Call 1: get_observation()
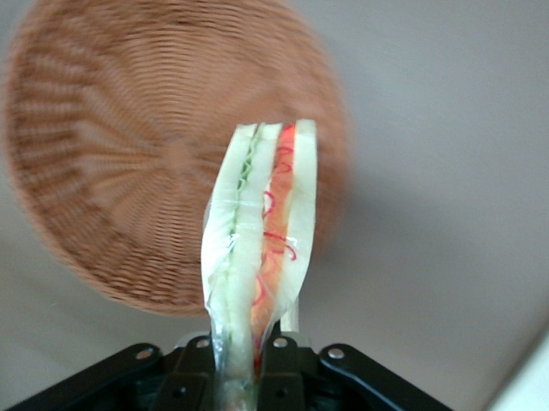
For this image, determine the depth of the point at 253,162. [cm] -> 15.8
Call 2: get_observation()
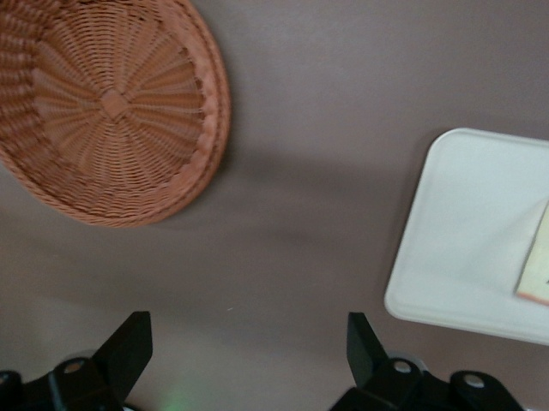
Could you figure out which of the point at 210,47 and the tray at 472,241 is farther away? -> tray at 472,241
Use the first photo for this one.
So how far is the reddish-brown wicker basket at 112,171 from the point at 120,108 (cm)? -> 6.0
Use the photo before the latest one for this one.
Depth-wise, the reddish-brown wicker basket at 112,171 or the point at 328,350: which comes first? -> point at 328,350
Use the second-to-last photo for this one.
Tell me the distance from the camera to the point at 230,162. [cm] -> 16.0
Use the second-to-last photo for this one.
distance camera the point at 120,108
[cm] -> 30.6
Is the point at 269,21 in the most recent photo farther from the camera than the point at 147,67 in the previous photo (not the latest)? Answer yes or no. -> yes
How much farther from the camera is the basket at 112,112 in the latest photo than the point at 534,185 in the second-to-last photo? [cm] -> 12.6
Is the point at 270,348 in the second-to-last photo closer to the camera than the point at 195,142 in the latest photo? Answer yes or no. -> yes
